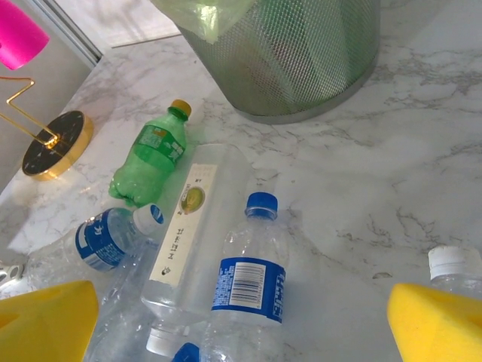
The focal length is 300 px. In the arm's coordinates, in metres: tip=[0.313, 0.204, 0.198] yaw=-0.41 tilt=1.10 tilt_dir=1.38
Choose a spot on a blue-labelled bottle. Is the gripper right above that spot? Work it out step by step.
Blue-labelled bottle: pixel (248, 283)
Going straight down, the gripper lands at: (334, 355)
Gap right in the picture ≈ -0.048 m
Gap up in the picture ≈ 0.046 m
Picture right, in the arm's axes = (cos(yaw), sin(yaw)) = (cos(-0.41), sin(-0.41)) = (0.917, -0.399)
Picture up, in the arm's axes = (-sin(yaw), cos(yaw)) = (0.399, 0.917)
Move = gap right * picture right + gap up * picture up = -0.048 * (0.917, -0.399) + 0.046 * (0.399, 0.917) = (-0.026, 0.061) m
Target = tip + move = (0.313, 0.204) + (-0.026, 0.061) = (0.287, 0.265) m
Distance to move = sqrt((-0.026)^2 + 0.061^2) = 0.066 m
Lined up (within 0.02 m)? 0.066 >= 0.02, so no
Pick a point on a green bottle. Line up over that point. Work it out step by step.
Green bottle: pixel (151, 154)
Going straight down, the gripper lands at: (334, 355)
Gap right in the picture ≈ -0.175 m
Gap up in the picture ≈ 0.214 m
Picture right, in the arm's axes = (cos(yaw), sin(yaw)) = (cos(-0.41), sin(-0.41)) = (0.917, -0.399)
Picture up, in the arm's axes = (-sin(yaw), cos(yaw)) = (0.399, 0.917)
Move = gap right * picture right + gap up * picture up = -0.175 * (0.917, -0.399) + 0.214 * (0.399, 0.917) = (-0.075, 0.266) m
Target = tip + move = (0.313, 0.204) + (-0.075, 0.266) = (0.238, 0.470) m
Distance to move = sqrt((-0.075)^2 + 0.266^2) = 0.276 m
Lined up before the move (within 0.02 m)? 0.276 >= 0.02, so no
